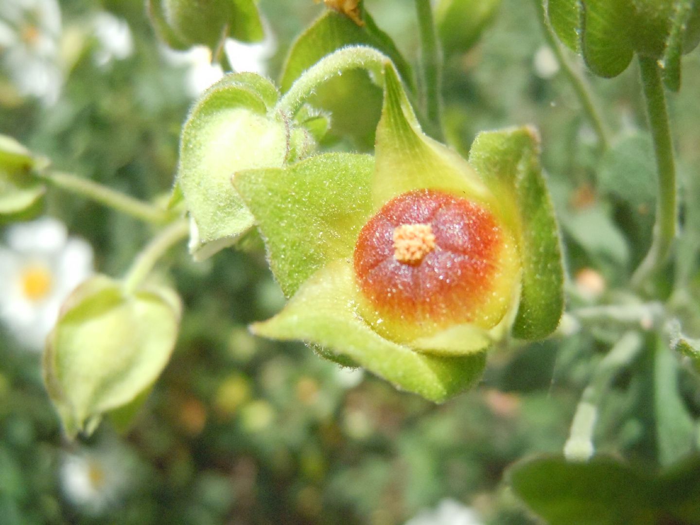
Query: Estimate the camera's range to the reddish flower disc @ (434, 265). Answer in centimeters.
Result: 4.6 centimeters
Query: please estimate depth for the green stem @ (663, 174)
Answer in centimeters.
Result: 5.2 centimeters
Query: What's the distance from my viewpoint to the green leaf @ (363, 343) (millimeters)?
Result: 43 millimeters
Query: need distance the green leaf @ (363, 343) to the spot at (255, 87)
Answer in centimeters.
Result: 1.4 centimeters
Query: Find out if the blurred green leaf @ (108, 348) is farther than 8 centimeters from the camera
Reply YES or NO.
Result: NO
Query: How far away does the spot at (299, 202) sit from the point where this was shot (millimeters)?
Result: 47 millimeters
